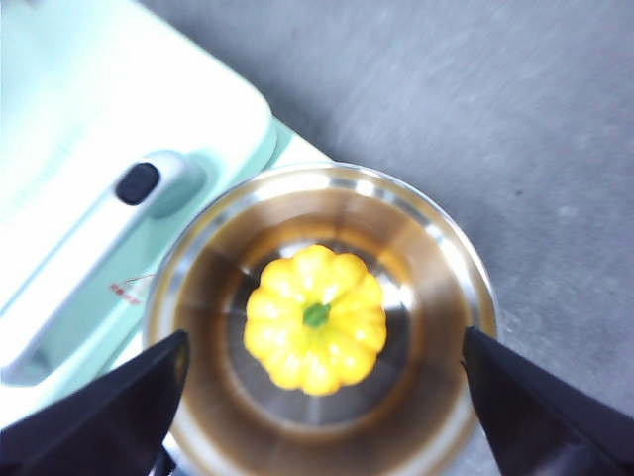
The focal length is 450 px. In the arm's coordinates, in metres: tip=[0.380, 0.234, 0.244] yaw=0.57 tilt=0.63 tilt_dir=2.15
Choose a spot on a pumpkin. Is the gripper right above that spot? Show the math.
Pumpkin: at (316, 319)
Where the gripper would land: (326, 349)
Offset right in the picture ~ -0.006 m
Offset up in the picture ~ 0.015 m
Picture right, in the arm's axes = (cos(yaw), sin(yaw)) = (cos(0.57), sin(0.57)) = (0.842, 0.540)
Picture up, in the arm's axes = (-sin(yaw), cos(yaw)) = (-0.540, 0.842)
Move = offset right * picture right + offset up * picture up = -0.006 * (0.842, 0.540) + 0.015 * (-0.540, 0.842) = (-0.013, 0.009) m
New position = tip + move = (0.380, 0.234) + (-0.013, 0.009) = (0.367, 0.243) m
Length of the move = sqrt((-0.013)**2 + 0.009**2) = 0.016 m
Lined up (within 0.02 m)? 0.016 < 0.02, so yes
